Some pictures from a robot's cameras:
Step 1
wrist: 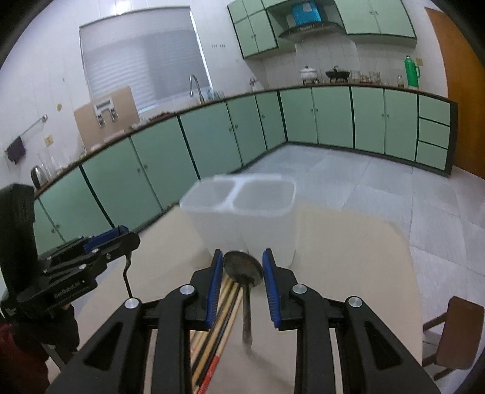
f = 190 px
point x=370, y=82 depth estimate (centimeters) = 122
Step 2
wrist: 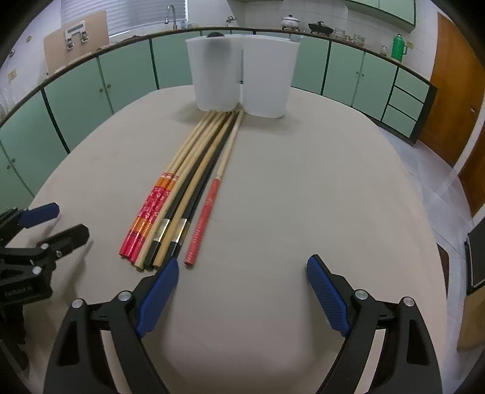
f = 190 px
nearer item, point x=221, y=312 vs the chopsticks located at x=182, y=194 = point x=221, y=312
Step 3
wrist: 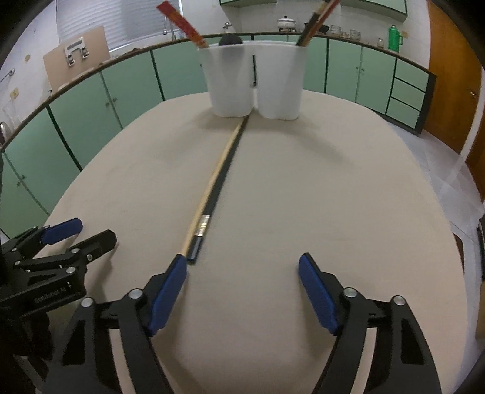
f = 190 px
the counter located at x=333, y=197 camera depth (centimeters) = 15
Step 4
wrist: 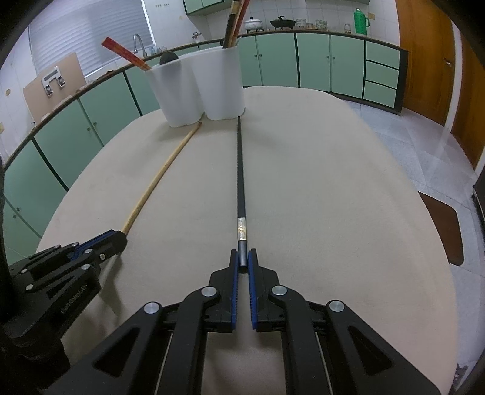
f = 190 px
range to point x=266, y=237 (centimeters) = 13
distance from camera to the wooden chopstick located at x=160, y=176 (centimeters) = 20
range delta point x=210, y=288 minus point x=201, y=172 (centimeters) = -12
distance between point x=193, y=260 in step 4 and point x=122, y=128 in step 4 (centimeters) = 156
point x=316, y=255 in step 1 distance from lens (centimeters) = 27
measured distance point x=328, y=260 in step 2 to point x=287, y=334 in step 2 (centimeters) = 6
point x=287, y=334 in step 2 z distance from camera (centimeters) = 9
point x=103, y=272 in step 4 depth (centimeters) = 13
